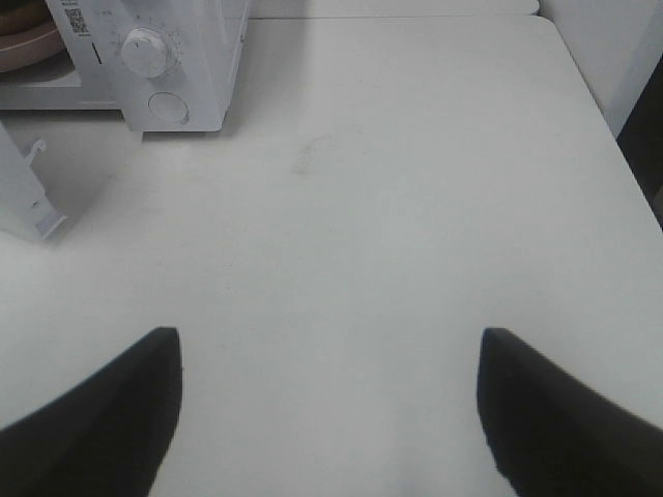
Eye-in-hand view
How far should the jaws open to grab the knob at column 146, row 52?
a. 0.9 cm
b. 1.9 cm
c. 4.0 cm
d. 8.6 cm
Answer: c.
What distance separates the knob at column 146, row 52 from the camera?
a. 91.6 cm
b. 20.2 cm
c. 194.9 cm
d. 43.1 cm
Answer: d.
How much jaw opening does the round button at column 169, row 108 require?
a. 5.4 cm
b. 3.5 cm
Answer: b.
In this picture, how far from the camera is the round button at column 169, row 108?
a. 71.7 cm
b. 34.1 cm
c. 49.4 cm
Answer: c.
